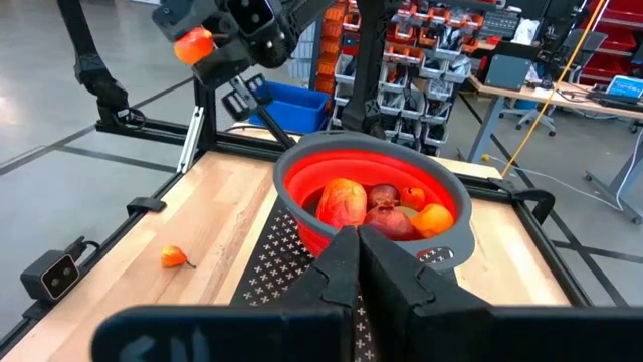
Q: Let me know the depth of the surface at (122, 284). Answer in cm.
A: About 44.5 centimetres.
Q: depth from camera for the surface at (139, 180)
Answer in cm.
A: About 211.5 centimetres.
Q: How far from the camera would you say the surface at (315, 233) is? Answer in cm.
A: About 28.7 centimetres.
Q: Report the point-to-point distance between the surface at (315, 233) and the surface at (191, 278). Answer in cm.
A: About 27.3 centimetres.
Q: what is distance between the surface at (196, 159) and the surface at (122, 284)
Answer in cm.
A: About 35.4 centimetres.
